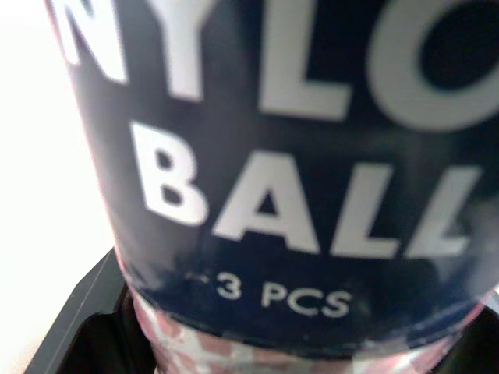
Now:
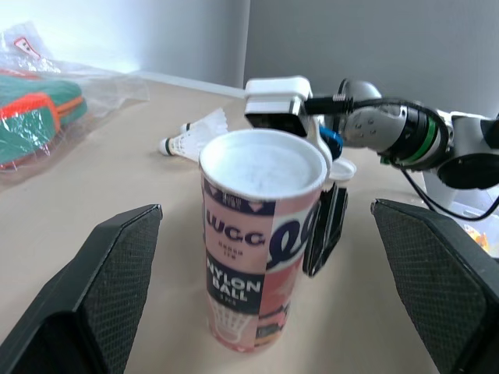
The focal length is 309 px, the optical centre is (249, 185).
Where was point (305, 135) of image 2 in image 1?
out of view
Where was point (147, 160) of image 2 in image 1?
out of view
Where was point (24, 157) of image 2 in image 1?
out of view
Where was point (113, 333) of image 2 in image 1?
on the gripper
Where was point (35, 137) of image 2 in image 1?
out of view
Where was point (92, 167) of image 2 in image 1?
out of view
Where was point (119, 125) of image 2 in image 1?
out of view
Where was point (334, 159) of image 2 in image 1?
out of view
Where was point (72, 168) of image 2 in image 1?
out of view
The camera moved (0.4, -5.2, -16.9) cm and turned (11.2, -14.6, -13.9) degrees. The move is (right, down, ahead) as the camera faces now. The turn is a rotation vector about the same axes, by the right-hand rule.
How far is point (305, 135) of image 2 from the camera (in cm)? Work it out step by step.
Match in image 1: out of view, so can't triangulate
Depth by eye ≈ 23.8 cm
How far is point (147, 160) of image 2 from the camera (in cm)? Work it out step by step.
Match in image 1: out of view, so can't triangulate
Depth by eye ≈ 43.6 cm
